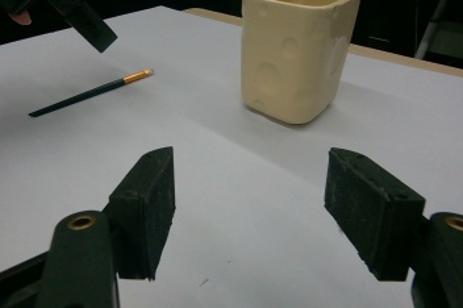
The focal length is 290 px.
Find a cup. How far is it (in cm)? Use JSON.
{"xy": [296, 54], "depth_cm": 22.8}
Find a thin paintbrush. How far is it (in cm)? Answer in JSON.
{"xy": [88, 92], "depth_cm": 33.3}
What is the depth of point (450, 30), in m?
1.281
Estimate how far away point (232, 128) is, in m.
0.280
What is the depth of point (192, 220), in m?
0.197
